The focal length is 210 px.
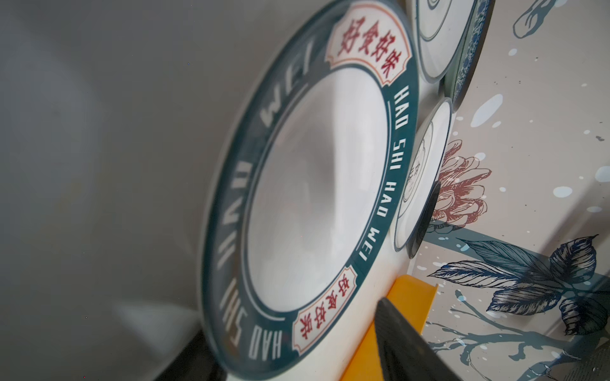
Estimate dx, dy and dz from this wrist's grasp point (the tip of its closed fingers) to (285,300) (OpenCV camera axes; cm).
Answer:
(-1.0, 0.9, 2.3)

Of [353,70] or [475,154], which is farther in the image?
[475,154]

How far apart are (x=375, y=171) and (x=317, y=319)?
0.356 ft

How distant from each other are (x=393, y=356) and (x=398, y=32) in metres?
0.132

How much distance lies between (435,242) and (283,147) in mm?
690

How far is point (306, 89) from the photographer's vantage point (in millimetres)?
77

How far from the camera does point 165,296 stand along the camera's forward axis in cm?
6.8

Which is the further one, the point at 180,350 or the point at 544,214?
the point at 544,214

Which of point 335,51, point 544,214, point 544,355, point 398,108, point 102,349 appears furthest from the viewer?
point 544,355

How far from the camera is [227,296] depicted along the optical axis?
0.238 ft

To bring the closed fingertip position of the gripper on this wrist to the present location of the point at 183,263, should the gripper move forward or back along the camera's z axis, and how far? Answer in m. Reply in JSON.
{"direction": "back", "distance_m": 0.026}

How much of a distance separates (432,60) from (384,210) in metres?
0.123

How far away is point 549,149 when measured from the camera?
1.274 ft

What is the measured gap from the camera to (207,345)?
6.9 cm

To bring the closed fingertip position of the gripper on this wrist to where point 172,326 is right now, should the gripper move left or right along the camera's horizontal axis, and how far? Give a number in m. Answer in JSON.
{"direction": "left", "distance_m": 0.045}

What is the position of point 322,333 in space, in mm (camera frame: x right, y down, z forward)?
(13, 94, 146)

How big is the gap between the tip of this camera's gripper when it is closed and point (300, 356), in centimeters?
5.2

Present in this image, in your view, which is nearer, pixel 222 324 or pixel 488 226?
pixel 222 324

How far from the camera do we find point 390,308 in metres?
0.085

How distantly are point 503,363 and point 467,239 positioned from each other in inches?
17.42

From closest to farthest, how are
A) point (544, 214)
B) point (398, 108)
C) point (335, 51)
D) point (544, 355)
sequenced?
point (335, 51)
point (398, 108)
point (544, 214)
point (544, 355)

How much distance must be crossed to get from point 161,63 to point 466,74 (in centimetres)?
41.0

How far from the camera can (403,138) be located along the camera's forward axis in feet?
0.551

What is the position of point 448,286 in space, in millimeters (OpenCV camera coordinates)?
(455, 297, 674)

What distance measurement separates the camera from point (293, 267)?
0.117m

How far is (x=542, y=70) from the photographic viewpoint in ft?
1.144

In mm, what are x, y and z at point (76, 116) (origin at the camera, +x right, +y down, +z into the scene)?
(-44, -12, 41)
